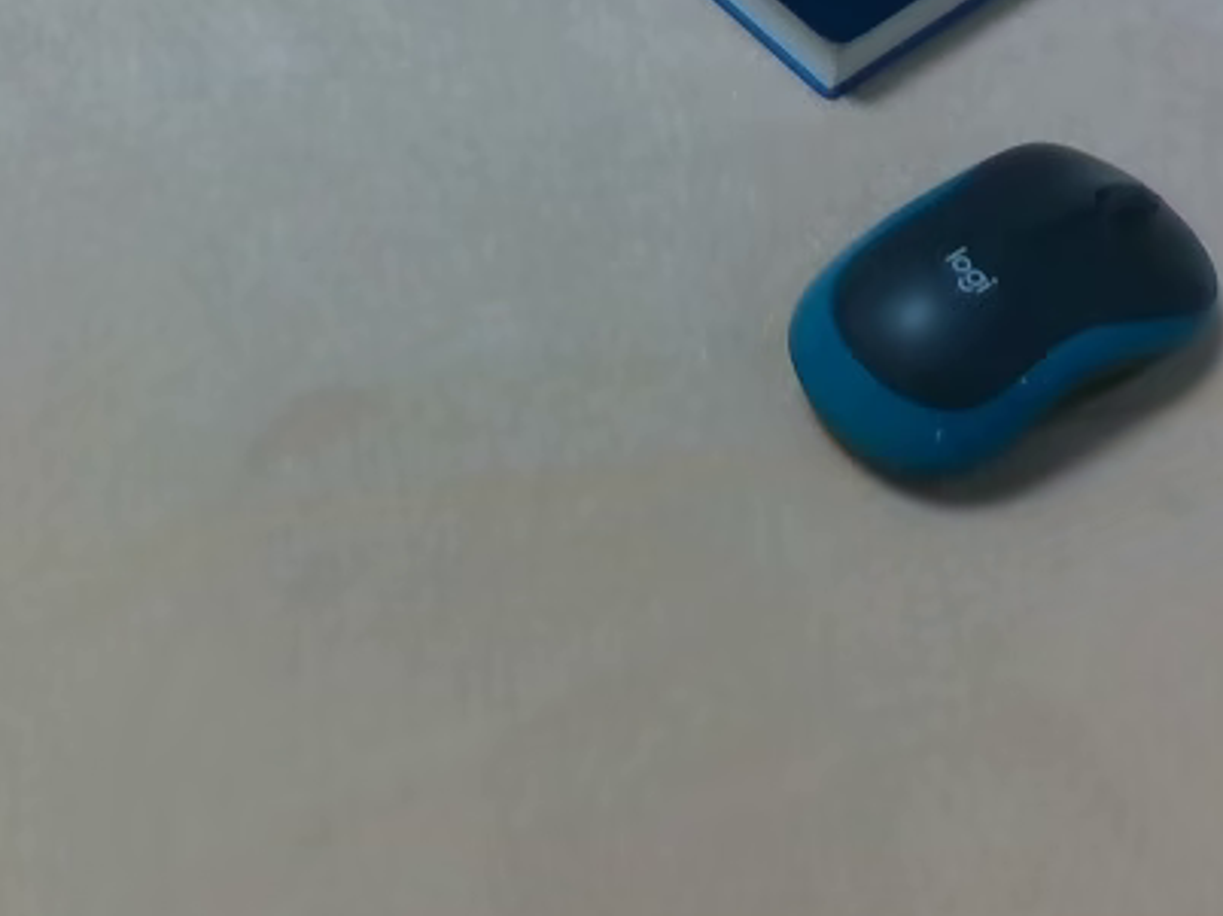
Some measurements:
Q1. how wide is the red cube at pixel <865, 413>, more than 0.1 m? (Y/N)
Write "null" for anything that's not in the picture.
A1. null

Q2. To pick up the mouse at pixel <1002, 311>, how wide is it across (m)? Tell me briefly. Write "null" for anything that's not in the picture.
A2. It measures about 0.055 m.

